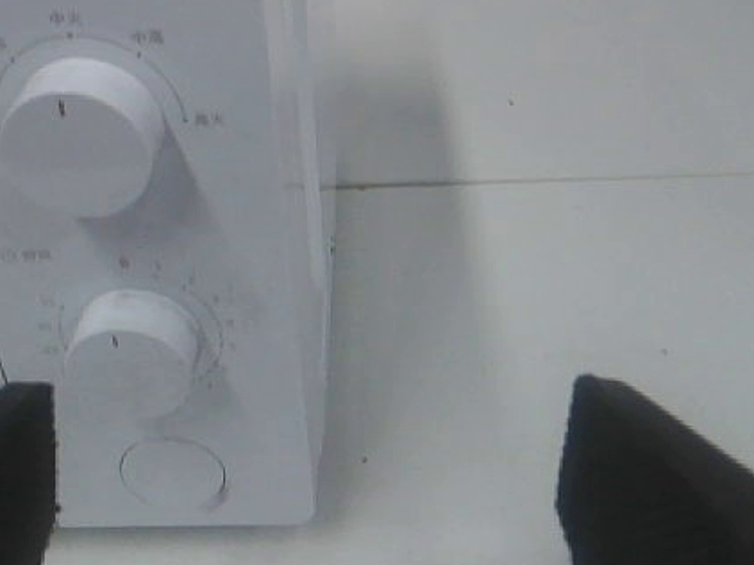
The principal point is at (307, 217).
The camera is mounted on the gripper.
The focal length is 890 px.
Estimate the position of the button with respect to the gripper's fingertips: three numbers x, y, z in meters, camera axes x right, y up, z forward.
(-0.045, -0.057, 0.181)

